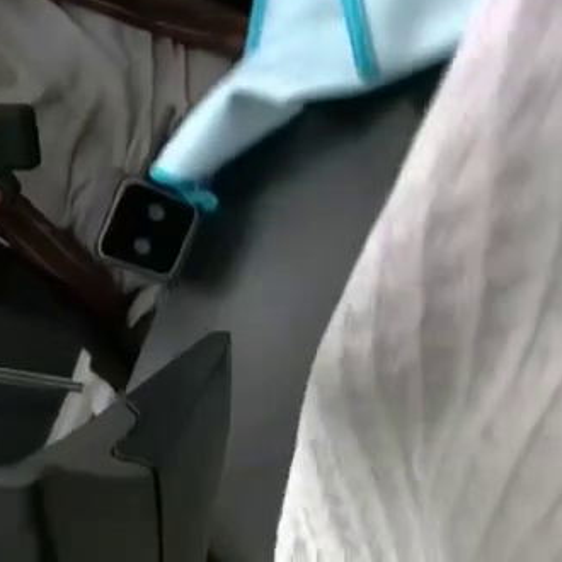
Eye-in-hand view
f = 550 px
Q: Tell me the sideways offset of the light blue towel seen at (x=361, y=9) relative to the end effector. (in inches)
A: That's 0.9in to the right.
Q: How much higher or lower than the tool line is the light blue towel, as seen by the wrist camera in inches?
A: It's 2.7in up.
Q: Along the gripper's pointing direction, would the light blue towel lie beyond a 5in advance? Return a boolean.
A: False
